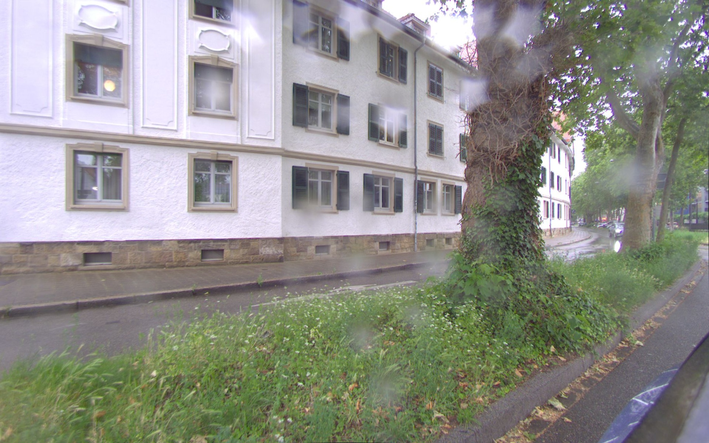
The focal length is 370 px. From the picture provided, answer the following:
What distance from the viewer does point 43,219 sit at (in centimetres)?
1012

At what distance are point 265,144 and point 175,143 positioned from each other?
9.19ft

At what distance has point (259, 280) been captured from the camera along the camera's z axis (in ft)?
30.1

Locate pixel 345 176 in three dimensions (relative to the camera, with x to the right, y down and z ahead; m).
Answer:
(-0.17, -1.59, 14.69)

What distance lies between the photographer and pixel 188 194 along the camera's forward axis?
1158cm

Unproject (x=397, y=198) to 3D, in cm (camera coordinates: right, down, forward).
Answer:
(221, -85, 1680)

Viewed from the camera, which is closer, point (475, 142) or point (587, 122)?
point (475, 142)

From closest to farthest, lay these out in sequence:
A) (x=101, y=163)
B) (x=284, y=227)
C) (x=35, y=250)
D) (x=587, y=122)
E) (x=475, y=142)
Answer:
(x=475, y=142) → (x=35, y=250) → (x=101, y=163) → (x=284, y=227) → (x=587, y=122)

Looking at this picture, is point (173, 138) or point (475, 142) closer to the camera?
point (475, 142)

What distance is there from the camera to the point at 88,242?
10.4m

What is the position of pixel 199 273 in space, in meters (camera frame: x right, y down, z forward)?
(-4.17, 1.51, 10.20)

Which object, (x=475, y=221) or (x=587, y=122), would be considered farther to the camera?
(x=587, y=122)

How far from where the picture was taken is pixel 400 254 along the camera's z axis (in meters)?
15.7

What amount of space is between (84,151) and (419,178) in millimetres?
13224

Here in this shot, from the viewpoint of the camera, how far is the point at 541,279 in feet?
25.3

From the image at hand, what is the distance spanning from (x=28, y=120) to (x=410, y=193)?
1397 cm

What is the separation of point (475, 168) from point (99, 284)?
8.64m

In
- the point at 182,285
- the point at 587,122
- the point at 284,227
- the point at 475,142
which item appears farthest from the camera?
the point at 587,122

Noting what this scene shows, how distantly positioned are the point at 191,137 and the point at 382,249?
28.9 ft

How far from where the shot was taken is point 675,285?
7591mm

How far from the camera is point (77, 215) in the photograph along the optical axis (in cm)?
1043

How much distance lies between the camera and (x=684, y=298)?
690 centimetres

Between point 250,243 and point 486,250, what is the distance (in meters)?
9.15
